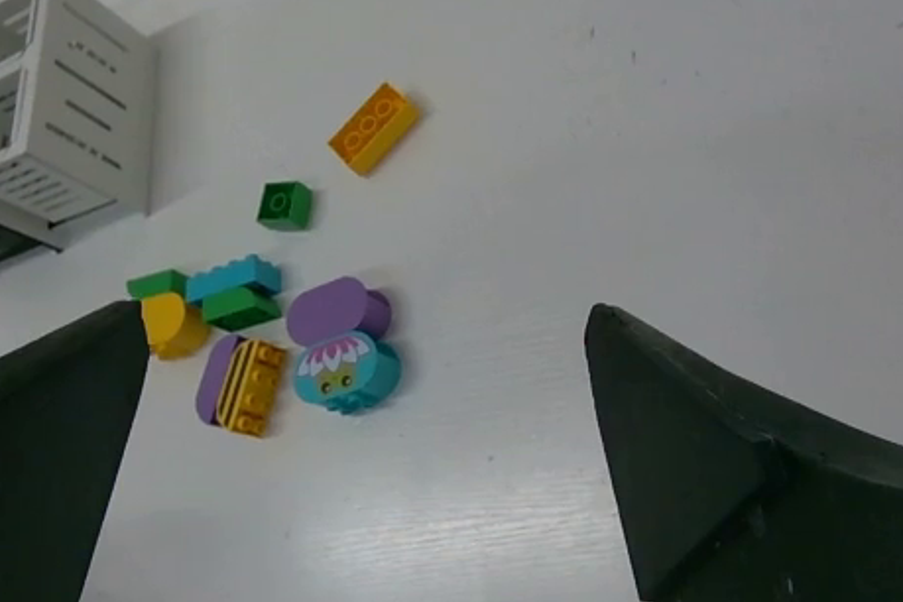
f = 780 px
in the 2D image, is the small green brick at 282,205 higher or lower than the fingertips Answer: higher
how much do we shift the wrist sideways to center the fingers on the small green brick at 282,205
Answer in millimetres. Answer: left by 79 mm
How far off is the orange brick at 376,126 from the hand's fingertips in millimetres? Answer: approx. 414 mm
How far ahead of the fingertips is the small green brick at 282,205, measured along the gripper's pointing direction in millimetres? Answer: approx. 300 mm
